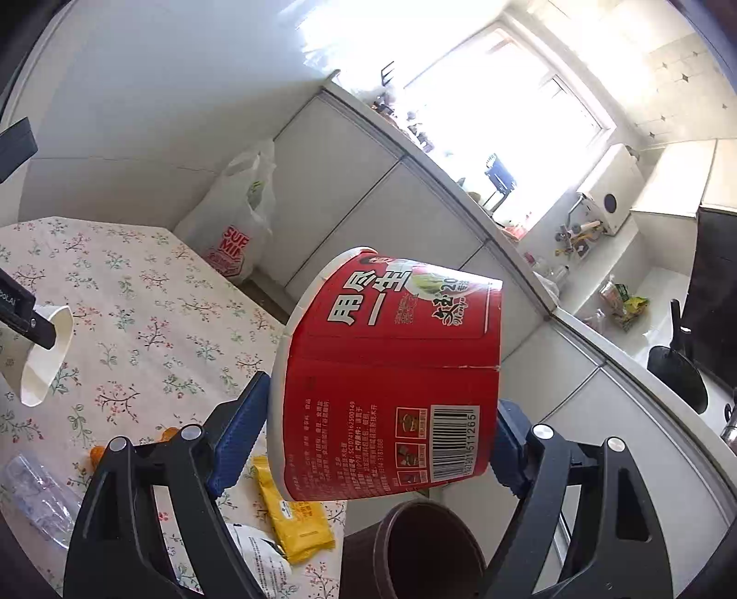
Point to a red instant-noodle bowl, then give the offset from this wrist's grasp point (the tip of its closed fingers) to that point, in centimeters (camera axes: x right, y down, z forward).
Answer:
(392, 369), offset (0.6, -1.5, -4.3)

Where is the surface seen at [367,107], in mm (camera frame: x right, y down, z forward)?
(-3, -650, 800)

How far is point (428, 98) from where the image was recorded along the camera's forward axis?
132.3 cm

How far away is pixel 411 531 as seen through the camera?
1.270ft

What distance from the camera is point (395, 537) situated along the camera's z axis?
1.294ft

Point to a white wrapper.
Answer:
(258, 553)

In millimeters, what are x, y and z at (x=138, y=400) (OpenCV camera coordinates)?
(-240, 105, 211)

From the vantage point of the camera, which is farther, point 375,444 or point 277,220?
point 277,220

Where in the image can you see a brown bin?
(415,549)

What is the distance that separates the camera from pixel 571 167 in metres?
1.287

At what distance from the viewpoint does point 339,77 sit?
0.809 m

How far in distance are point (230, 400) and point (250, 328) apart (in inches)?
6.40

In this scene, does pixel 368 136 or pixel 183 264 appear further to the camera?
pixel 368 136

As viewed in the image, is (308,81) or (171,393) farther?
(308,81)

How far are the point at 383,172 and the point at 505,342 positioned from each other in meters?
0.767

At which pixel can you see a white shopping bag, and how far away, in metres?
(235, 226), 0.764 metres

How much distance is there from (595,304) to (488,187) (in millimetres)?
825

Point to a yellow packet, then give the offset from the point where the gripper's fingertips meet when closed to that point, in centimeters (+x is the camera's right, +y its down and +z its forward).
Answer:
(295, 516), offset (-8.1, 20.0, 10.8)

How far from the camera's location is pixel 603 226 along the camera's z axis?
4.032ft

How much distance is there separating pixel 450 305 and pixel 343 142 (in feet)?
3.084

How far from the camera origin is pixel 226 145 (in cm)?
67.9

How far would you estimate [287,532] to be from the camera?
211 mm
